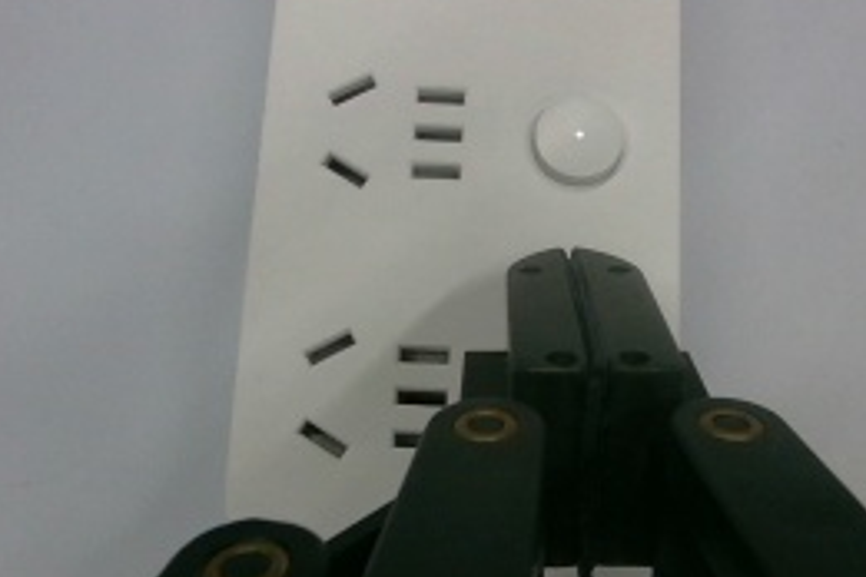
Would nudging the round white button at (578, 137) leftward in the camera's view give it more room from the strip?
No.

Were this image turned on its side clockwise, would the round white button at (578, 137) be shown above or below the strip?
Below.

